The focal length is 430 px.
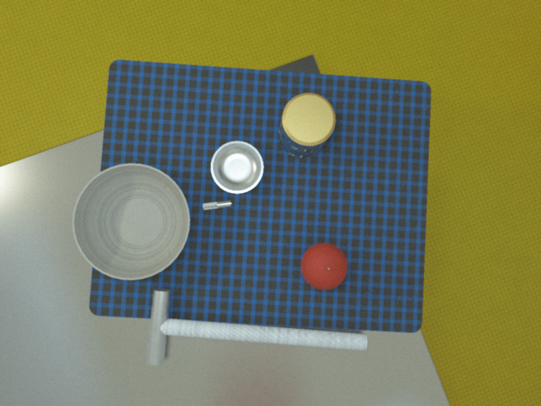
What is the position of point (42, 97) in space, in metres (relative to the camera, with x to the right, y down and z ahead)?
(-0.765, -0.353, 1.441)

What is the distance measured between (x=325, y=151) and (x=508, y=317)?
1.14 meters

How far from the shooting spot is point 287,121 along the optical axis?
1.924 feet

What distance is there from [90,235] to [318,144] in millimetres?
369

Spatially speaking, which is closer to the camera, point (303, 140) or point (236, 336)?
point (303, 140)

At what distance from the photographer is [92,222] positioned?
0.66m

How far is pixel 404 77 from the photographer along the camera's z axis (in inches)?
58.49

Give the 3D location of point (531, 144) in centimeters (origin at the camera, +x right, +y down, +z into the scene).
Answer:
(90.4, -20.3, 148.7)

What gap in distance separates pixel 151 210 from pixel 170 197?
0.129 feet

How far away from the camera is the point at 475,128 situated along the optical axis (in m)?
1.48

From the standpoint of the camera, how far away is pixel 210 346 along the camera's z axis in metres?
0.67

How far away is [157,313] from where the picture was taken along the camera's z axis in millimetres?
648

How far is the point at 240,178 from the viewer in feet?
2.25

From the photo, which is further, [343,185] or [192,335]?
[343,185]

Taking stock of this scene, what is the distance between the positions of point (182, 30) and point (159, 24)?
0.261ft

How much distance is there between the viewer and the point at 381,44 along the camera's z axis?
1490 millimetres

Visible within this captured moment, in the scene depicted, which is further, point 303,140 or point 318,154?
point 318,154
